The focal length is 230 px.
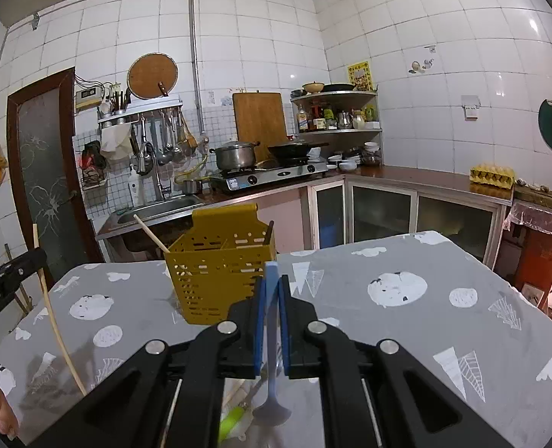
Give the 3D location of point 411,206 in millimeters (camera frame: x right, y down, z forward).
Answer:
(756, -95, 1156)

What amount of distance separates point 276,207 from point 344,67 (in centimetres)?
160.9

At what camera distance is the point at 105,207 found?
129.8 centimetres

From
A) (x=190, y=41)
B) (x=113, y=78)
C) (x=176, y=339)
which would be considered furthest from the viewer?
(x=190, y=41)

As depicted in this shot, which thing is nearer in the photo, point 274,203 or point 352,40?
point 274,203

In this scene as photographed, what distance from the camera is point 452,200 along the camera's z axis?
0.922 m

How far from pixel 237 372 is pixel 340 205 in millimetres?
1612

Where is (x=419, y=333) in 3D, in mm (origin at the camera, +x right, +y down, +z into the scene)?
(198, 151, 252)

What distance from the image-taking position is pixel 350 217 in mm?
1594

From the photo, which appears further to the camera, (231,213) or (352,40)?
(352,40)

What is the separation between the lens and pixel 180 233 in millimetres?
1147

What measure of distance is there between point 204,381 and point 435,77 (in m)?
1.950

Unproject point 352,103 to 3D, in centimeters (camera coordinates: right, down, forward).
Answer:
(67.6, -105.2, 178.4)

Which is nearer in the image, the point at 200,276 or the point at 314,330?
the point at 314,330

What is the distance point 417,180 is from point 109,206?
6.473ft

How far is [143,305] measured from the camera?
1.237 feet

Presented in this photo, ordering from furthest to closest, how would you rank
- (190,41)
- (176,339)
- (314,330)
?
(190,41) → (176,339) → (314,330)

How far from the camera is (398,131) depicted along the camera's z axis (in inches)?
63.77

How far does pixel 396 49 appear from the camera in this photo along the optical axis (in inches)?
51.31

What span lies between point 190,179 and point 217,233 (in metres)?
1.295

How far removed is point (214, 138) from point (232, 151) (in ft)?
1.300

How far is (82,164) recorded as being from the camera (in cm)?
111.1

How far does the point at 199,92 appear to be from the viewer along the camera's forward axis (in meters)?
1.452
